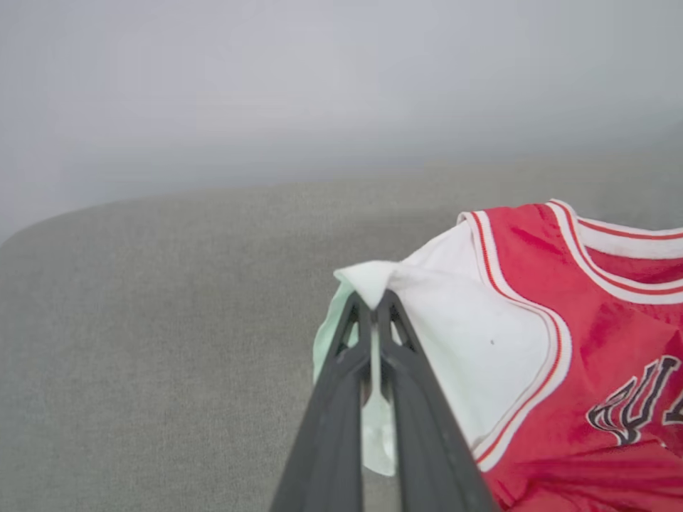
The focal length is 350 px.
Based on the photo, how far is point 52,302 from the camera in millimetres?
337

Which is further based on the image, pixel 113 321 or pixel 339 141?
pixel 339 141

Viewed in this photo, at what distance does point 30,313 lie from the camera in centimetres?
33.4

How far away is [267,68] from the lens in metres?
0.360

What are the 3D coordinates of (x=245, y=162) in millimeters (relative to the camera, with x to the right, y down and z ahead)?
(-128, -126, 479)

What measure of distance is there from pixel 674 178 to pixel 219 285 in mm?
556

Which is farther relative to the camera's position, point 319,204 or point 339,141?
point 339,141

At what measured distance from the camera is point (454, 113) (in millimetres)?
458

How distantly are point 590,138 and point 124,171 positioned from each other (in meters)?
0.708

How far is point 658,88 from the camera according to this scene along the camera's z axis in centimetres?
46.2

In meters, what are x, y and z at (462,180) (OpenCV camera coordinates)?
(0.139, -0.086, 0.386)

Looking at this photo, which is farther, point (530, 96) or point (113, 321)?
point (530, 96)

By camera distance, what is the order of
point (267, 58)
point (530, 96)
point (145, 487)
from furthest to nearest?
point (530, 96)
point (267, 58)
point (145, 487)

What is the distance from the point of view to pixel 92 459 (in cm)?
28.6

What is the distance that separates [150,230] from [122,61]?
0.159 meters

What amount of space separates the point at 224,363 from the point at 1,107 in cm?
33.5

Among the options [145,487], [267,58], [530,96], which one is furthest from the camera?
[530,96]

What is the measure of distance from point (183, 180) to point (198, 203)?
140mm

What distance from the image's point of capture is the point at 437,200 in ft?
1.217

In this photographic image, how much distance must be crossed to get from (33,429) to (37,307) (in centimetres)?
10.5

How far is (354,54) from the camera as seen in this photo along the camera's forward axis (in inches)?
14.10

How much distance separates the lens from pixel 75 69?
32.9 centimetres

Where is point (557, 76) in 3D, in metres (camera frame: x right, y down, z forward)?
(0.284, -0.237, 0.421)
